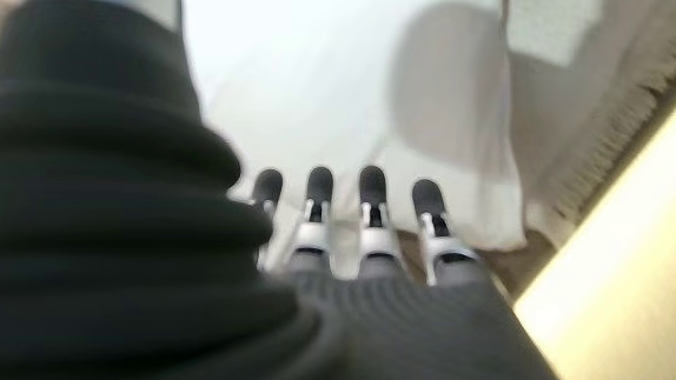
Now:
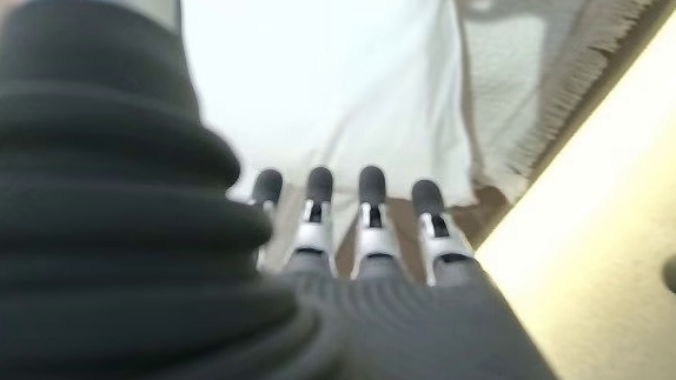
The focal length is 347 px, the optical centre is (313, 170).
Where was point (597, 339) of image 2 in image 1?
out of view
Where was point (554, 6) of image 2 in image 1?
[602, 42]
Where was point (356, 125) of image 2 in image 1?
[396, 154]
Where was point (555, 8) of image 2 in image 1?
[603, 44]
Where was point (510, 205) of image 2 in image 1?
[555, 250]
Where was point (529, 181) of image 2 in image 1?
[575, 225]
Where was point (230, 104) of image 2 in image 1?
[259, 131]
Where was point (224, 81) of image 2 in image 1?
[255, 108]
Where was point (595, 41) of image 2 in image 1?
[644, 80]
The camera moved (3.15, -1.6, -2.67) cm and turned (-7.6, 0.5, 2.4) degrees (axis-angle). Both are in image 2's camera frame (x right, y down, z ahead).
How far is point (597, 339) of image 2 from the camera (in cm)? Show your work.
In image 1: out of view, so can't triangulate
Estimated depth ≈ 49.5 cm
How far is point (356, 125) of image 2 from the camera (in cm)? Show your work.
In image 1: (396, 154)
Lens distortion: small
With the camera's turn undone = (396, 154) rotated by (7.6, -0.5, -2.4) degrees = (392, 104)
Shift in x = 392 − 356 = 36 px
Pixels from centre = 392 − 313 = 79 px
Depth = (focal length × move right − pixels from centre × move ahead) / shift = (347 × 3.15 − 79 × (-2.67)) / 36 = (1093.05 − (-210.93)) / 36 = 1303.98 / 36 = 36.2 cm
